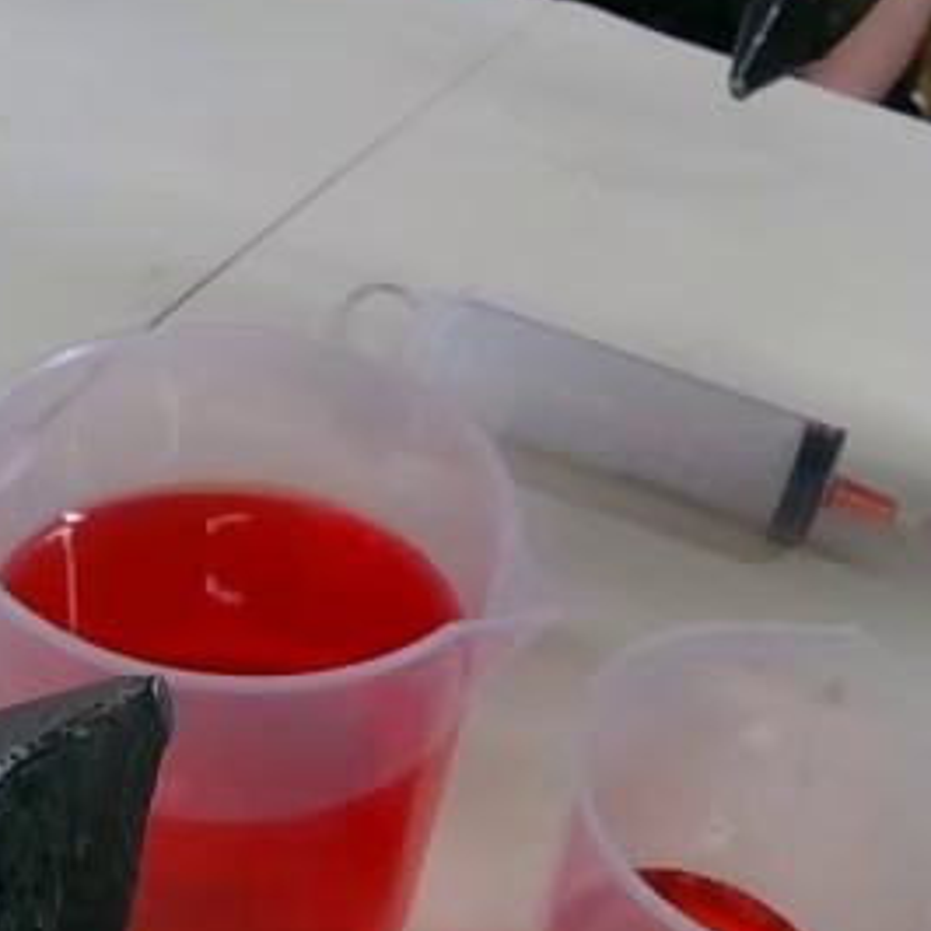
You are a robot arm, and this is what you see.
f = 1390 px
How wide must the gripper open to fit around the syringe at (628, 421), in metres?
The span of the syringe at (628, 421) from edge to edge is 0.036 m.
